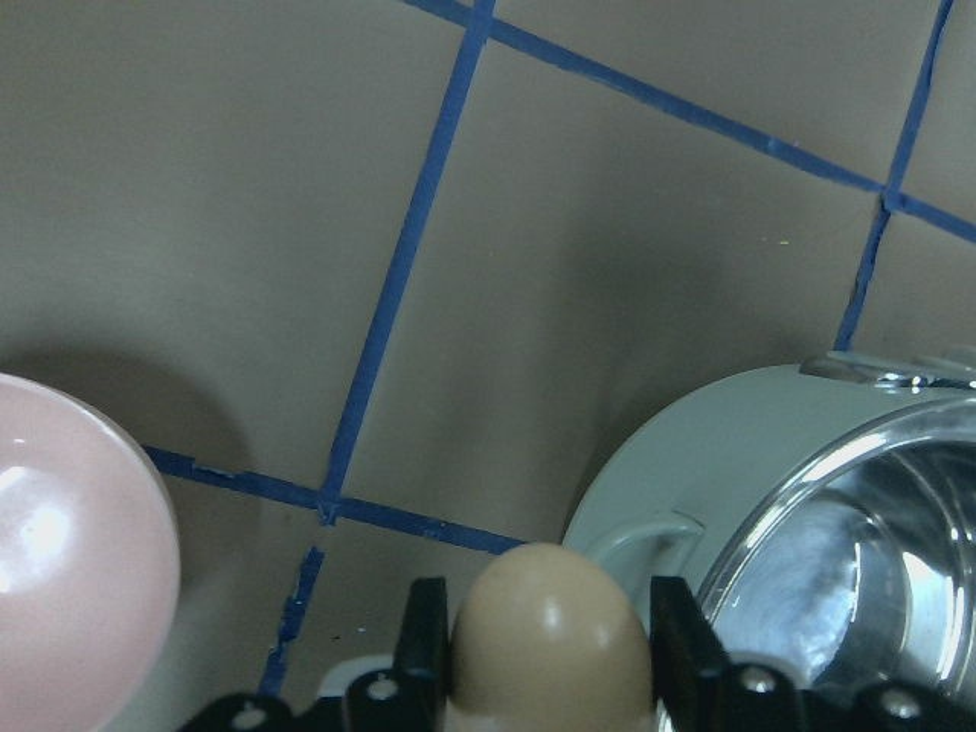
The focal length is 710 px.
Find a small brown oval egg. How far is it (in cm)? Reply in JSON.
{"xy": [551, 654], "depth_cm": 13.5}
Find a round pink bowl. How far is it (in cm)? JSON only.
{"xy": [89, 552], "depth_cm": 28.9}
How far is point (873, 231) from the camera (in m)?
0.390
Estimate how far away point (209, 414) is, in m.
0.316
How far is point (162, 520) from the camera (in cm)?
28.1
